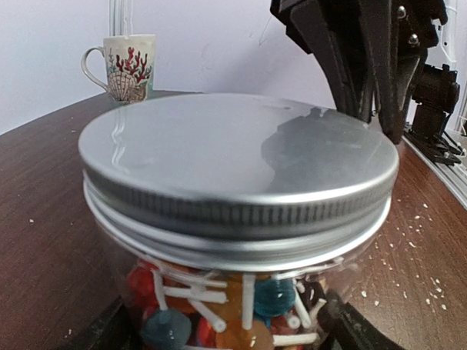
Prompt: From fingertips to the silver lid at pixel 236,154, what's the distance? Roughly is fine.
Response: 0.07 meters

